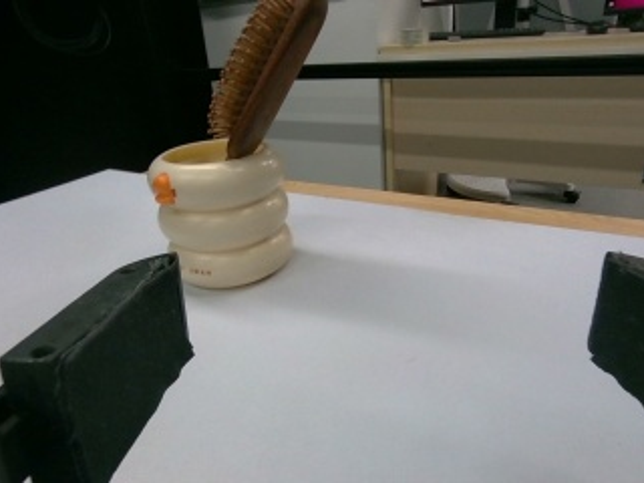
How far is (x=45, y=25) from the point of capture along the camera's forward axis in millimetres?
1364

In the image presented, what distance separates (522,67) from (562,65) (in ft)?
0.28

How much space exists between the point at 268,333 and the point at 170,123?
1.44 metres

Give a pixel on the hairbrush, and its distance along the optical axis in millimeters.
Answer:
(266, 69), 278 millimeters

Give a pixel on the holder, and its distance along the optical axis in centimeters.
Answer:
[220, 214], 31.9 centimeters

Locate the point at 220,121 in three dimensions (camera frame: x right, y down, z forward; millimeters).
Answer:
(-72, -86, 318)

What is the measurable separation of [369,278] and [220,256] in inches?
4.51

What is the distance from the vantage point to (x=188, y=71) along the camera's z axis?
148.9 centimetres

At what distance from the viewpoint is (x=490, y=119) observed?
1.36 metres

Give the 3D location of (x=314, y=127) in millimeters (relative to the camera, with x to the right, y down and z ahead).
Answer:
(-24, -427, 1646)

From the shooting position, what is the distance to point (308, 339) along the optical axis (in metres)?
0.28

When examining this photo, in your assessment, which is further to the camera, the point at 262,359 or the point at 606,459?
the point at 262,359

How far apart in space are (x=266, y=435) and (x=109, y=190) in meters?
0.51

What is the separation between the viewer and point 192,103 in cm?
160.0

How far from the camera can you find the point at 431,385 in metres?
0.23

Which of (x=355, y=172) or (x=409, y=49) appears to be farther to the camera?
(x=355, y=172)

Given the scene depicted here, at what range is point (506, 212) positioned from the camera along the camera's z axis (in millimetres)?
486

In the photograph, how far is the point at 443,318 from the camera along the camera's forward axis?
0.28m

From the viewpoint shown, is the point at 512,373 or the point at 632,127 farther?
the point at 632,127
